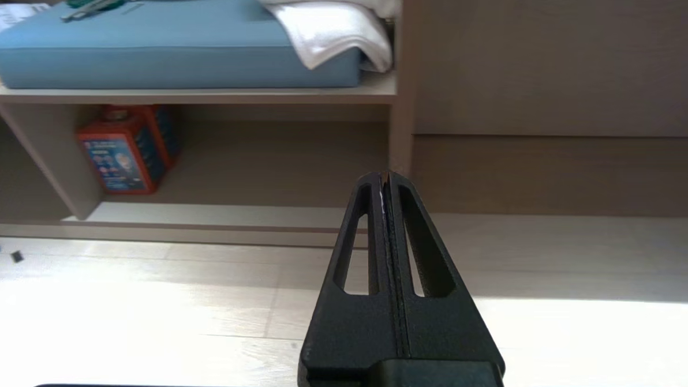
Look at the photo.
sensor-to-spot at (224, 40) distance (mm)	682
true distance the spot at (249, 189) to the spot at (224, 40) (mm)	443
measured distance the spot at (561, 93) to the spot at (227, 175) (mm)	1055
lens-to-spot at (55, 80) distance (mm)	735
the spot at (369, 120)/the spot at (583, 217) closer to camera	spot at (583, 217)
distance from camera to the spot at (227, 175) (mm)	1085
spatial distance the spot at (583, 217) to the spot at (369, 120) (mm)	689
